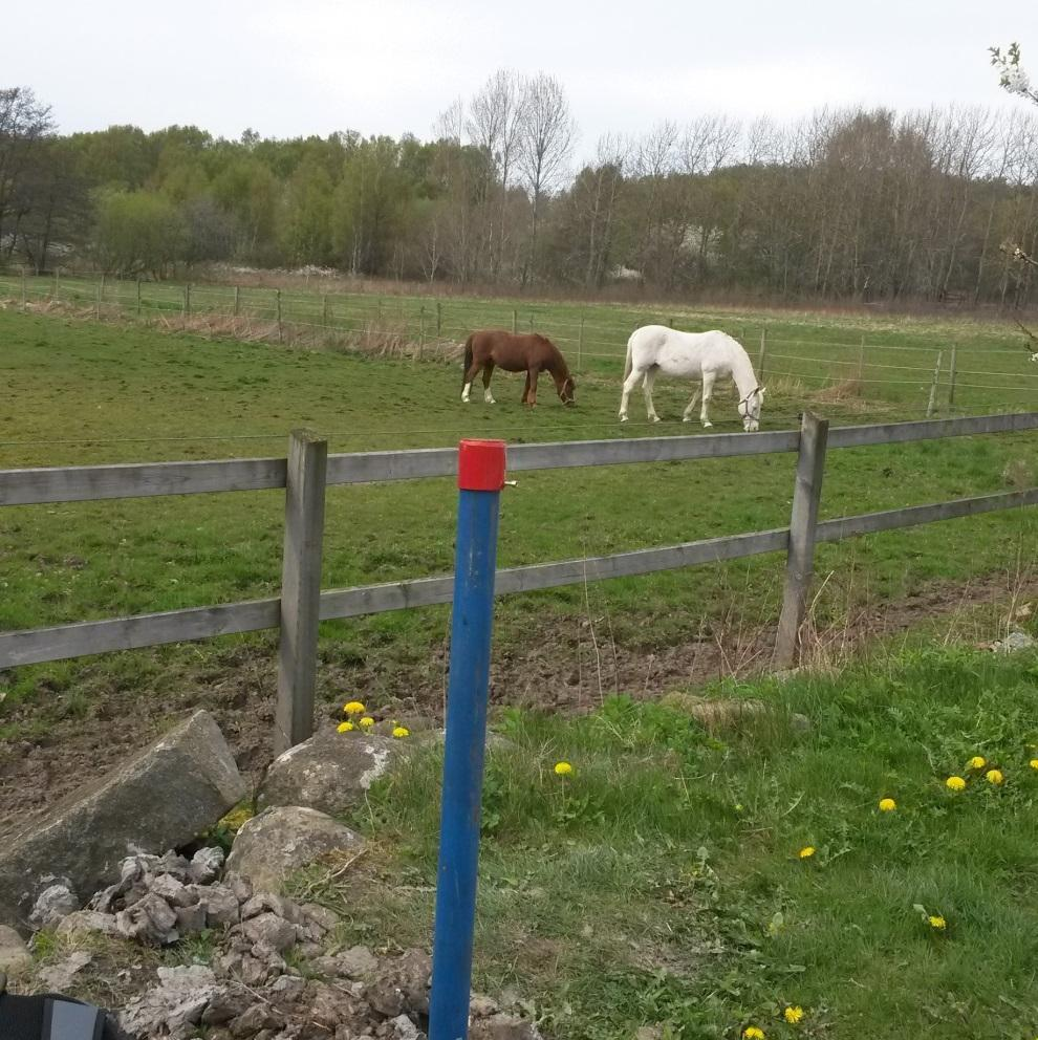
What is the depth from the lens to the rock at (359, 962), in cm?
238.9
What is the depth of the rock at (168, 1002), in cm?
217.4
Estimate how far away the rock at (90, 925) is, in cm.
247.9
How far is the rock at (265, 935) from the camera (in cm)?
242.4
